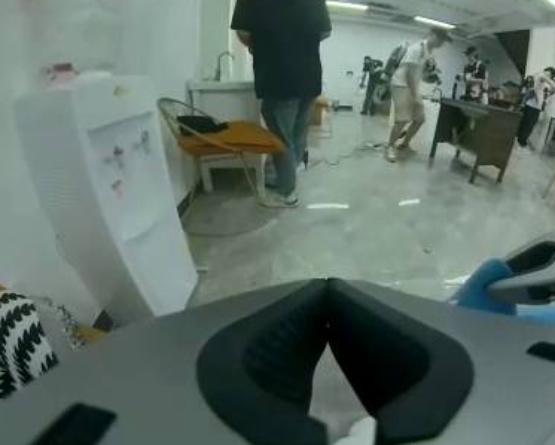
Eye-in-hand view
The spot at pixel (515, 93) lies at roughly 3.16 metres from the camera.
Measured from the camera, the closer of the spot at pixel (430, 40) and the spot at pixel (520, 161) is the spot at pixel (430, 40).
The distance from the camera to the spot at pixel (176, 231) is 0.88 metres.
